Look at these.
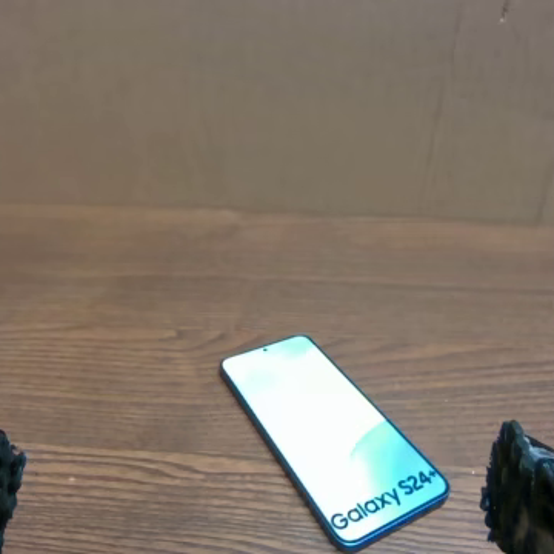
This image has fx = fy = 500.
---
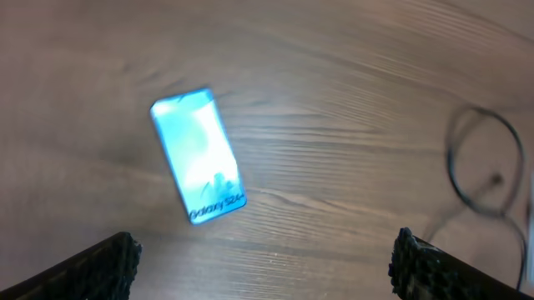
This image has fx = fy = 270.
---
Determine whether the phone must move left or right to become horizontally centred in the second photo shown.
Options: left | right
right
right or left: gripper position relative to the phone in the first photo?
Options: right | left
left
